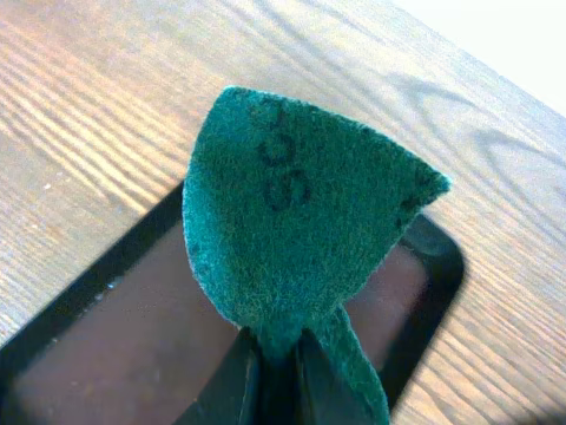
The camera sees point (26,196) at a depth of 25 cm.
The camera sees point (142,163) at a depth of 28 cm.
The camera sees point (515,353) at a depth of 30 cm.
